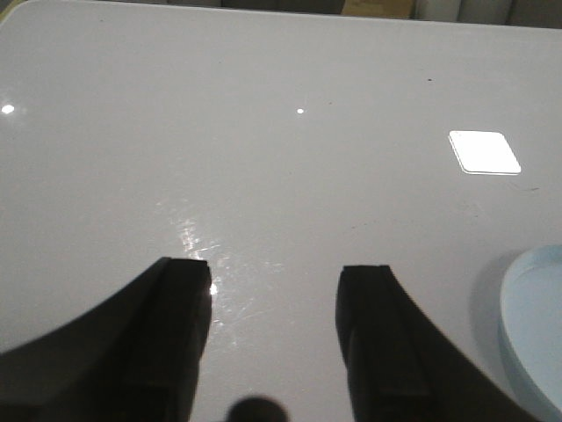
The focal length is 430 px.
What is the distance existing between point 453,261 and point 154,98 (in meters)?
0.40

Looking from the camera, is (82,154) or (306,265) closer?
(306,265)

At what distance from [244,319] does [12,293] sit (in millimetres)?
191

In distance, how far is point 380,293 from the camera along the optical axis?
0.10m

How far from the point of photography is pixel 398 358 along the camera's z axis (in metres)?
0.08

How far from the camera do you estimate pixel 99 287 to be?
0.37 meters

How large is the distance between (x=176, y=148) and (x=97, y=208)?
0.367 feet

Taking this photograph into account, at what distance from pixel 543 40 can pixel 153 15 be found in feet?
2.15

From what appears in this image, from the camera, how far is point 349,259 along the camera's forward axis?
404 millimetres

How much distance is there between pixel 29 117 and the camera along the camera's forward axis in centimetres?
50.6

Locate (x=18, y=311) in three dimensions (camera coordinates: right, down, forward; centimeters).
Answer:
(-21.0, 9.6, 34.6)

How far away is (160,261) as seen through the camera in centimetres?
11.2

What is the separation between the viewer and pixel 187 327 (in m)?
0.09

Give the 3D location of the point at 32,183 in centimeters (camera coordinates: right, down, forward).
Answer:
(-25.2, -0.8, 43.8)

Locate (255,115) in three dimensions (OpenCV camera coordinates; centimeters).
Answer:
(-3.2, -9.5, 54.2)

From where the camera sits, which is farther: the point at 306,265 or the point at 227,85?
the point at 227,85

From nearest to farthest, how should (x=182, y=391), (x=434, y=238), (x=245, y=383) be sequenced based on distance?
(x=182, y=391)
(x=245, y=383)
(x=434, y=238)

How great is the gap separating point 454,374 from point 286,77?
1.844 ft

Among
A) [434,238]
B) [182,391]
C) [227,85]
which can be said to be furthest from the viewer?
[227,85]

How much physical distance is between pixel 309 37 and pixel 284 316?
479 mm

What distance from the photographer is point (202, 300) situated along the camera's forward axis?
0.10 meters

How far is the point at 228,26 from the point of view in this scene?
0.69 meters
